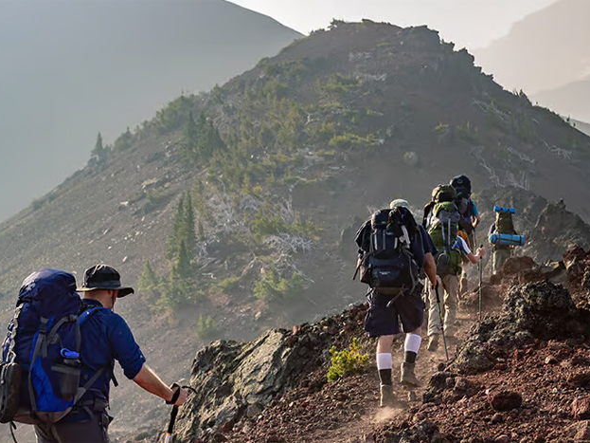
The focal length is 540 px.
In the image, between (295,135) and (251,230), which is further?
(295,135)

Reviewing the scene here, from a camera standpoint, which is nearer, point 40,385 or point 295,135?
point 40,385

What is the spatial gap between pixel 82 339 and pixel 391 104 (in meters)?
44.5

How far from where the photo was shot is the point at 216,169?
4323cm

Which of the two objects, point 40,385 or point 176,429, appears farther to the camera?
point 176,429

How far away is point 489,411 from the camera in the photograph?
147 inches

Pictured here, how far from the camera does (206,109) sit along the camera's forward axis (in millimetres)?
55054

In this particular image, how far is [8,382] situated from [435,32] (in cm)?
5930

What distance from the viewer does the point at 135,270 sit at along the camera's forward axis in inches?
1516

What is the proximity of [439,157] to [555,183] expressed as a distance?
25.3ft

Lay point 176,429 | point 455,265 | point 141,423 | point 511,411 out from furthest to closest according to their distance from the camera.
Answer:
point 141,423
point 176,429
point 455,265
point 511,411

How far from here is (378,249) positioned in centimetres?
472

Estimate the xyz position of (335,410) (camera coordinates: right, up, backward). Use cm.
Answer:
(39, -181, -517)

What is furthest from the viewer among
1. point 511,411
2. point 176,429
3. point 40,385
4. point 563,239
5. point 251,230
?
point 251,230

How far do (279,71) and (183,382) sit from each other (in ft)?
120

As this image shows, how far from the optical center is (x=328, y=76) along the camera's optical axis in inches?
2043

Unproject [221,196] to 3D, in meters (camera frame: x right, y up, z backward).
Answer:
(-5.36, 1.79, -39.02)

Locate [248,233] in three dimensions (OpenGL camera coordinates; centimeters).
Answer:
(-305, -81, -3535)

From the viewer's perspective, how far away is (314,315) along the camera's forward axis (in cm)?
2754

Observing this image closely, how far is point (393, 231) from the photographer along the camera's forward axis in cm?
471

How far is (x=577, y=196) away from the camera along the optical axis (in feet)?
115

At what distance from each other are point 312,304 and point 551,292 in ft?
79.0

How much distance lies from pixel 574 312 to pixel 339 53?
55.8 meters
